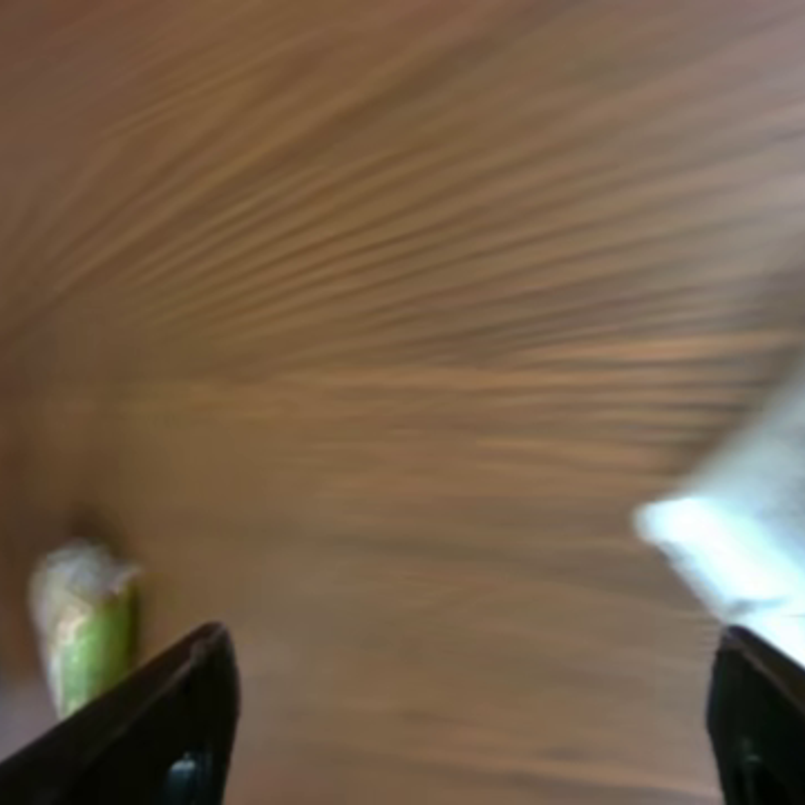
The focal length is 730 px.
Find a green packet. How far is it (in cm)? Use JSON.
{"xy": [86, 580], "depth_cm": 44.1}
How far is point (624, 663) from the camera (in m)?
0.259
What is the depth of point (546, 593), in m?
0.270
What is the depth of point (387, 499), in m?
0.300
